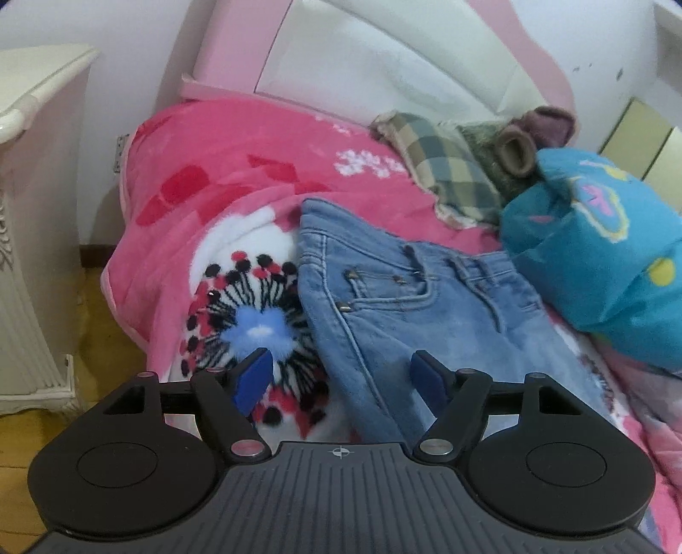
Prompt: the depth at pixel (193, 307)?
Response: Roughly 0.188 m.

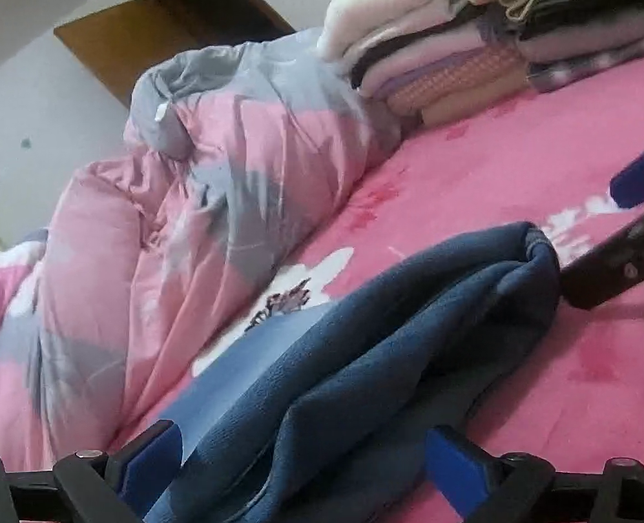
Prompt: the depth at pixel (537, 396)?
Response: Roughly 0.161 m.

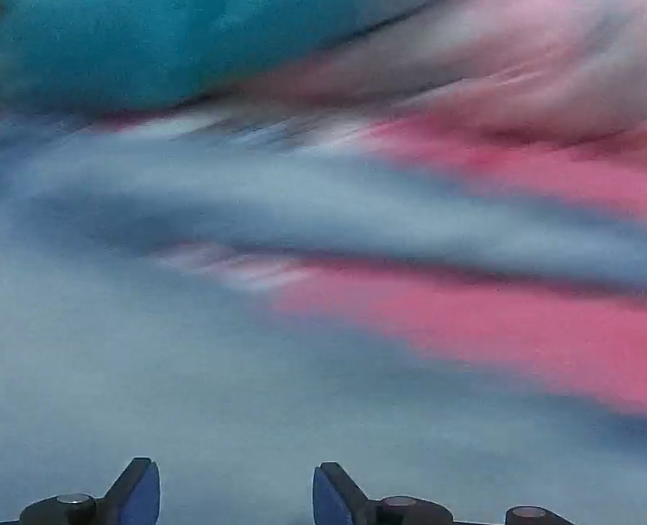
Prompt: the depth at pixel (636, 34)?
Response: Roughly 0.563 m.

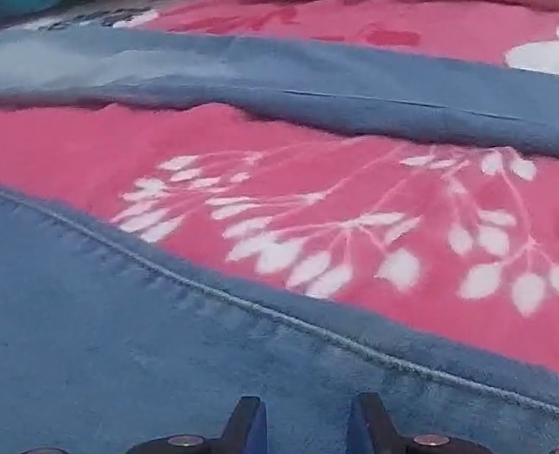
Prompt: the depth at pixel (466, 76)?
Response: Roughly 0.387 m.

